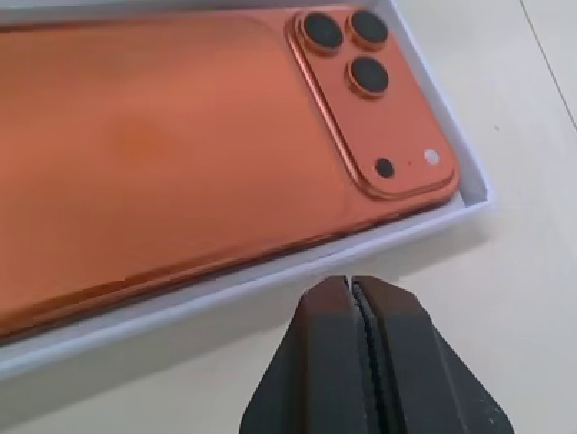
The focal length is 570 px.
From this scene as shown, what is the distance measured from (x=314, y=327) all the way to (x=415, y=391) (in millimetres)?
17

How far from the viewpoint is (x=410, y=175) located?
19.3 centimetres

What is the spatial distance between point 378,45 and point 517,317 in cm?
11.2

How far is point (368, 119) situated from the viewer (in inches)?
7.74

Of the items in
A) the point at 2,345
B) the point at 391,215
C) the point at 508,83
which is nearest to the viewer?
the point at 2,345

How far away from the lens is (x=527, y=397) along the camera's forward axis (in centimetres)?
19.0

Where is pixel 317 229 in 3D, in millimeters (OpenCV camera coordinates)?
(9, 4, 172)

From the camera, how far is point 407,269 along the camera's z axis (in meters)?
0.194

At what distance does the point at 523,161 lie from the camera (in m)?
0.242

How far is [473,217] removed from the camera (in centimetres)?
21.5

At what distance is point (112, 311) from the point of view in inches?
5.76

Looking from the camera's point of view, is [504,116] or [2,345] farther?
[504,116]

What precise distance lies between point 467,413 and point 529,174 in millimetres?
197

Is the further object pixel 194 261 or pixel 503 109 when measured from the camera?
pixel 503 109

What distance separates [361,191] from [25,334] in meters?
0.107

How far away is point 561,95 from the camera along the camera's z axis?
0.902ft

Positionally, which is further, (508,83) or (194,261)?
(508,83)

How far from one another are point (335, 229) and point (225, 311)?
0.042m

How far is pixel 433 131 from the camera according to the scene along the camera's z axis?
0.676 ft

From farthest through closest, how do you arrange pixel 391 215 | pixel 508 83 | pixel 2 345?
pixel 508 83 > pixel 391 215 > pixel 2 345

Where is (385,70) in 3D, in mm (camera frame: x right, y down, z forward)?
(35, -53, 207)

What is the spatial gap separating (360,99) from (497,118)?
0.082m

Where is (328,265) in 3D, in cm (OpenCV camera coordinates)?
(1.3, 1.6, 17.9)
